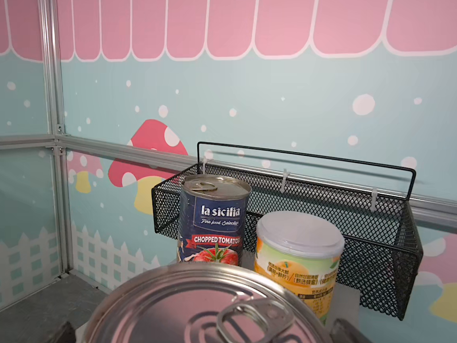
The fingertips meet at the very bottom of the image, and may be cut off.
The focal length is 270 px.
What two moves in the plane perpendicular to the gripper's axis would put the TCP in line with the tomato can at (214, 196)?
Right 15mm, down 32mm
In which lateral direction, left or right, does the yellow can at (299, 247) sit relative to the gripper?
Right
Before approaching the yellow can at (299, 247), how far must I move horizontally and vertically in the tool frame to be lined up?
Right 81mm, down 51mm
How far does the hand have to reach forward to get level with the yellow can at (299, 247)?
Approximately 109mm
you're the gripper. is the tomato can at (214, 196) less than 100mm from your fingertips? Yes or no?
No
